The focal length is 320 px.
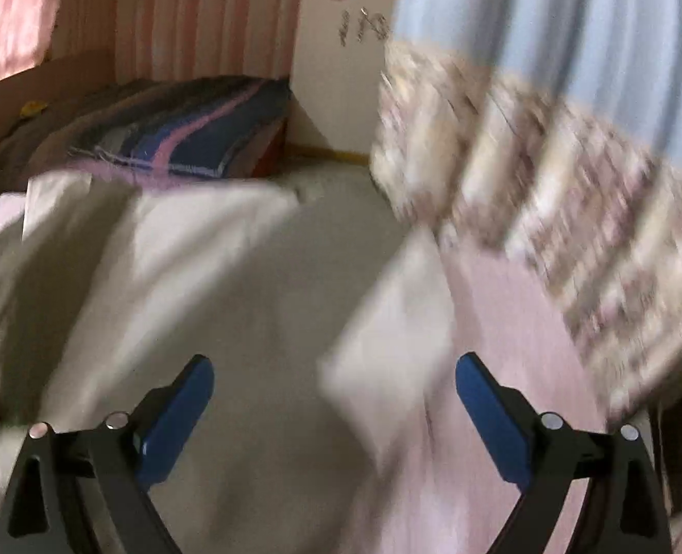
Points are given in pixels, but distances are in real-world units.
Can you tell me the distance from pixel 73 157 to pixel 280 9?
2190mm

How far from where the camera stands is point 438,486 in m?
0.175

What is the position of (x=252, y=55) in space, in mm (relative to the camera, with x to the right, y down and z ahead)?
(-804, -2022, 2313)

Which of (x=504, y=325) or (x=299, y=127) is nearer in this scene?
(x=504, y=325)

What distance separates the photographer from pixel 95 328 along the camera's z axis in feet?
0.667

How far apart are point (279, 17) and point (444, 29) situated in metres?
2.808

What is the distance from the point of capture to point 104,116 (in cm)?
129.8

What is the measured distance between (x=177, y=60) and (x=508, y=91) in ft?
10.799

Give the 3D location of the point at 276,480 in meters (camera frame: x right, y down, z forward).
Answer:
(-0.038, 0.123, 0.161)

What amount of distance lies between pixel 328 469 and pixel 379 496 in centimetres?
3.9

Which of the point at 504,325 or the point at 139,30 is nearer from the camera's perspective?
the point at 504,325

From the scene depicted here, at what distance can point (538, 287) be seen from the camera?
0.361 metres

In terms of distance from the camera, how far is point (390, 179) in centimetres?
40.1

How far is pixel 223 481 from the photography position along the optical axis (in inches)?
6.01

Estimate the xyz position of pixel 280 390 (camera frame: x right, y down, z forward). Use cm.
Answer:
(-4.1, 7.8, 20.5)

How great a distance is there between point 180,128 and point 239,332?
133.6 cm

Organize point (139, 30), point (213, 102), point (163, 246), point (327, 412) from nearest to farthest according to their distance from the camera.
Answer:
point (327, 412), point (163, 246), point (213, 102), point (139, 30)

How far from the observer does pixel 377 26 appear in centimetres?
171.4

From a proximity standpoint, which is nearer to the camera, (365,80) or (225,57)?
(365,80)

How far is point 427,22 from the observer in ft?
0.814

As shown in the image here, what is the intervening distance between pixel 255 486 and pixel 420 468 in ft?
0.357

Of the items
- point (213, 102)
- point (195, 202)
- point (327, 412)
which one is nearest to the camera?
point (327, 412)

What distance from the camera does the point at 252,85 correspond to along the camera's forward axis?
209.8 cm
